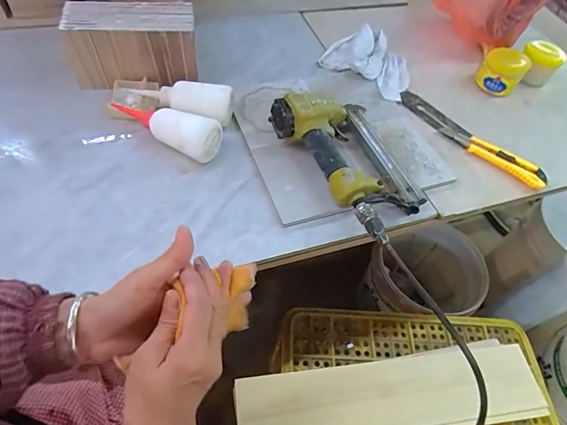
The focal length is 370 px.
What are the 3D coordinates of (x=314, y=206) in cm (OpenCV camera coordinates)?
(4.4, -0.9, 52.6)

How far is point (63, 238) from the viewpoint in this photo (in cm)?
45.9

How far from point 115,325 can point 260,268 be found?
21.8 cm

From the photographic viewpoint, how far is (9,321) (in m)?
0.279

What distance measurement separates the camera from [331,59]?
2.508ft

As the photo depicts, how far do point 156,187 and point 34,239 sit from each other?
6.29 inches

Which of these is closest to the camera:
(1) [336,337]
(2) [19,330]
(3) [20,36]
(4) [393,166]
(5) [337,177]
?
(2) [19,330]

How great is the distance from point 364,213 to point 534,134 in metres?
0.439

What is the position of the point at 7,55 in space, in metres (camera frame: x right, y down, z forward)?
(-0.453, -0.257, 0.606)

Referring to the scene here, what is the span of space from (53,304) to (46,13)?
688 millimetres

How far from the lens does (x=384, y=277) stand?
3.282 ft

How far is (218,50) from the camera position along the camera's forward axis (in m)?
0.704

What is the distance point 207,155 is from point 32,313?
31.8 cm

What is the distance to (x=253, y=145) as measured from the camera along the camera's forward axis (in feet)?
1.917

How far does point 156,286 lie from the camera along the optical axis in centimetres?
29.9

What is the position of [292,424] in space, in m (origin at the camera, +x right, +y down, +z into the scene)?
(0.016, 0.374, 0.653)

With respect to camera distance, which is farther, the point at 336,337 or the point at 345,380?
the point at 336,337

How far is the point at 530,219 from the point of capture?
1.053m

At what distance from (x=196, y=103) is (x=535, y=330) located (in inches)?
45.01

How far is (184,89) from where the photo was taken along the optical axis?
585 millimetres

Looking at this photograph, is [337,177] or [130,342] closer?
[130,342]

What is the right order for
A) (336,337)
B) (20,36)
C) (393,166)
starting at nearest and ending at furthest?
(393,166) < (20,36) < (336,337)

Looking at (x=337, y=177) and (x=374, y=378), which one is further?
(x=374, y=378)
